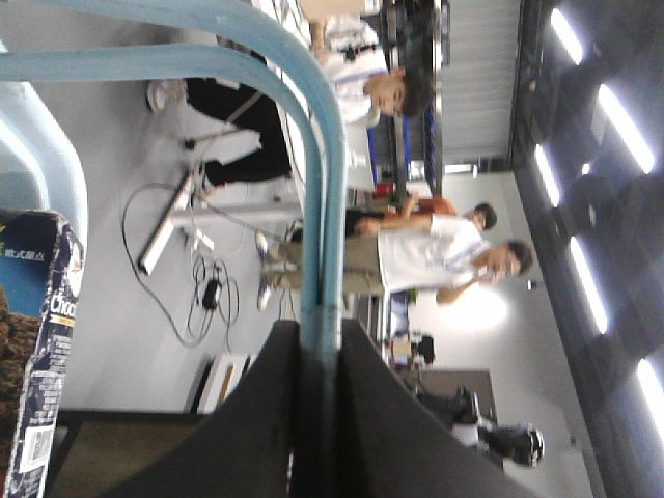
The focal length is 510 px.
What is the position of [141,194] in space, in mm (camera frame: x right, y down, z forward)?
(-722, -121, 2054)

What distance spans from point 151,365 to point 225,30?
2.146m

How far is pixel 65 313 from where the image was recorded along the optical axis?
22.8cm

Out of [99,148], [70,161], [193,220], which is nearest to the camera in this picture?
[70,161]

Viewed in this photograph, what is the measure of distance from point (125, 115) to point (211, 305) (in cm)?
107.3

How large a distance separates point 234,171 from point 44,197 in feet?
7.209

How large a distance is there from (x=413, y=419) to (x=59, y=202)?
0.217m

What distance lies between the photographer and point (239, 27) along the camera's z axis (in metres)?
0.110

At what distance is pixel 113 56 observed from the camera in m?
0.136

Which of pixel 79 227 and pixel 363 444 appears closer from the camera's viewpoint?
pixel 363 444

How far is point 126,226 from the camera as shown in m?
1.933

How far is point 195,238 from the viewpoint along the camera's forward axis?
246.2 cm

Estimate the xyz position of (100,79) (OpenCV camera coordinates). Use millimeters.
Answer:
(-63, -41, 146)

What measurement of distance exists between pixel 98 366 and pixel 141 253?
0.469 m

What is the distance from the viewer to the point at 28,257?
8.58 inches

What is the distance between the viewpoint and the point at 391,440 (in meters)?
0.073

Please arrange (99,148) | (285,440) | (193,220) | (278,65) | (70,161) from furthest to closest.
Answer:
(193,220) → (99,148) → (70,161) → (278,65) → (285,440)

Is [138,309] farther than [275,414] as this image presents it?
Yes

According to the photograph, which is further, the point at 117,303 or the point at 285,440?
the point at 117,303

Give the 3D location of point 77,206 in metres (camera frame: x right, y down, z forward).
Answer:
(-0.117, -0.009, 0.247)

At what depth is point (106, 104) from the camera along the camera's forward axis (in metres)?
1.857

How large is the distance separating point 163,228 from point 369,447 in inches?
86.48

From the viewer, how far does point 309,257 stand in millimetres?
112
